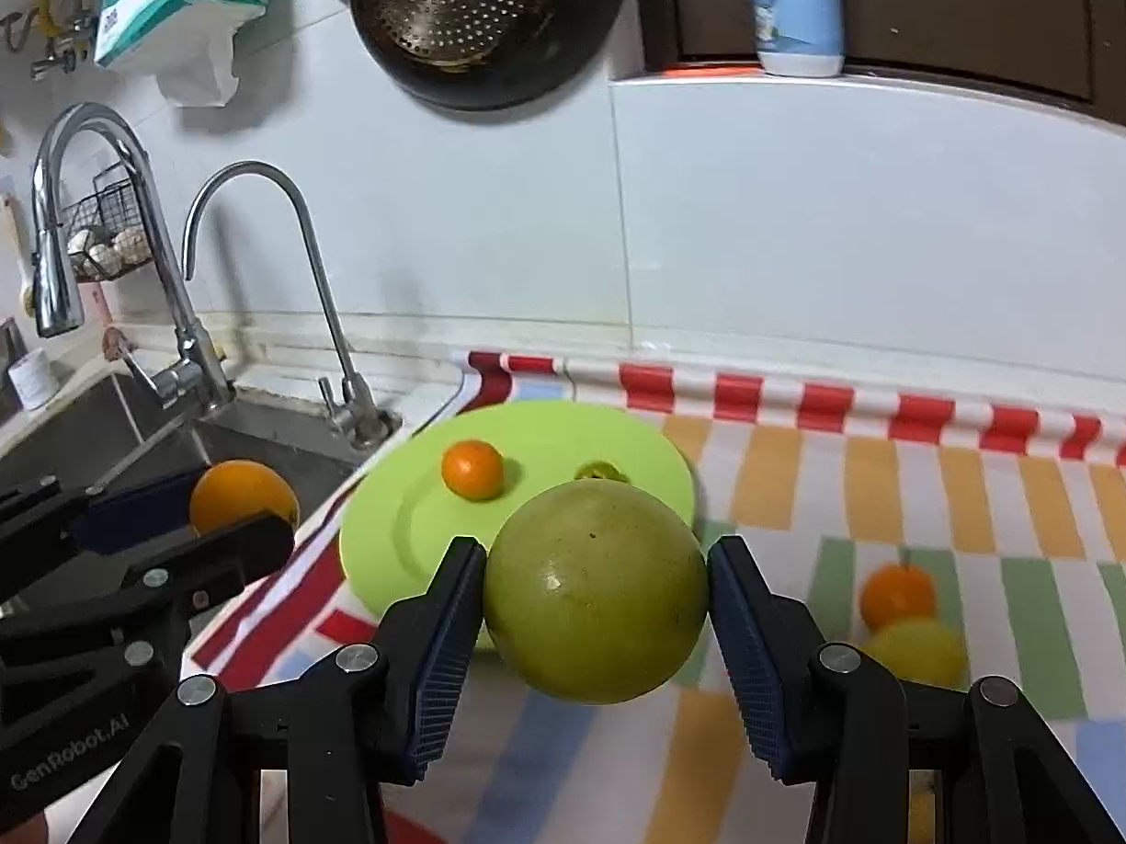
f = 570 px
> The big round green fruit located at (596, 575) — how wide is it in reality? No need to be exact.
4 cm
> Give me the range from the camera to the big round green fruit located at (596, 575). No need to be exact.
10 cm
